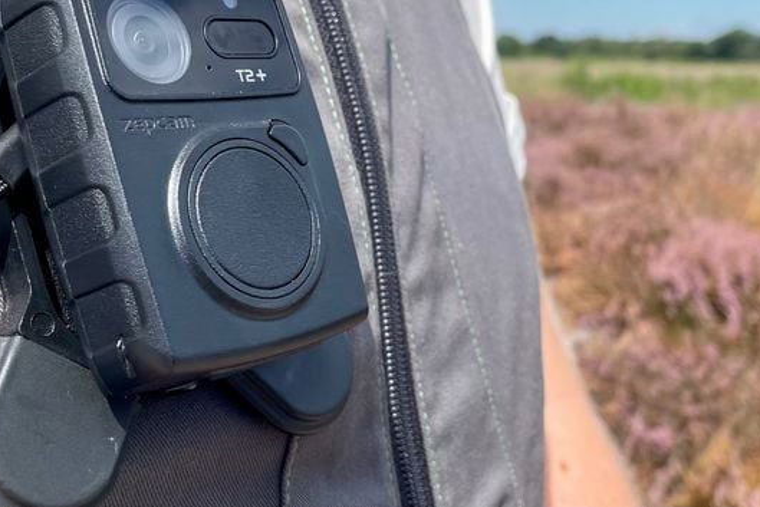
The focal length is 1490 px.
i need the depth for the small button on camera located at x=240, y=38
Approximately 29.4 centimeters
Range to the point at x=275, y=38?
Approximately 30.1 centimeters
How far into the scene is the camera lens, counting from the camera?
Approximately 27.9 centimeters
